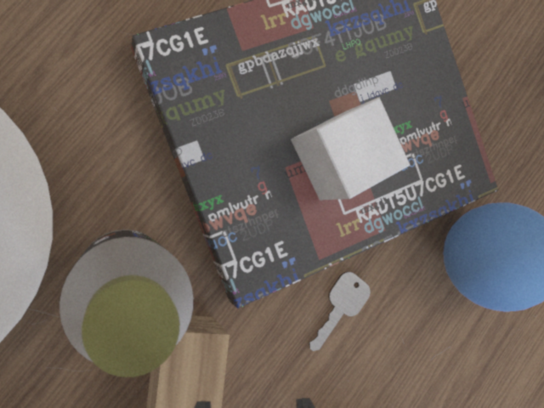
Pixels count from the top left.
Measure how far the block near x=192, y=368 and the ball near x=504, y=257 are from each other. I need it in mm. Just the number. 182
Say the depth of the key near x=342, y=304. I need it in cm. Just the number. 31.6
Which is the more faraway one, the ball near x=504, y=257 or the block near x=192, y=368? ball
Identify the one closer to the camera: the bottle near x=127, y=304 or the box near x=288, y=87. bottle
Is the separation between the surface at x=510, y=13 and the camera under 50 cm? yes
